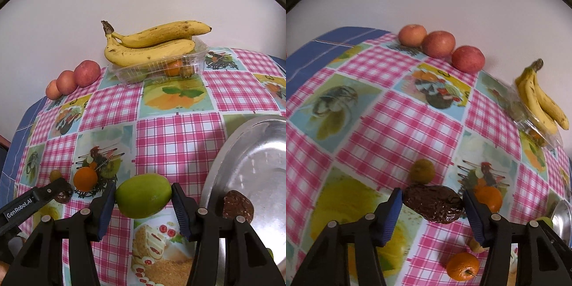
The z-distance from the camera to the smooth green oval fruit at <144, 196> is 9.8 centimetres.
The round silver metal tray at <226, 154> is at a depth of 11.5 centimetres.
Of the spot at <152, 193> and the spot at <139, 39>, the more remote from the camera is the spot at <139, 39>.
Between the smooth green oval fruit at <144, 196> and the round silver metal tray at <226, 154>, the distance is 8.9 centimetres.
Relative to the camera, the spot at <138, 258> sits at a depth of 11.8 centimetres.
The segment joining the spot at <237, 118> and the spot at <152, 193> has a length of 15.5 centimetres.
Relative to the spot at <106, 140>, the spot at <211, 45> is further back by 5.3 centimetres.
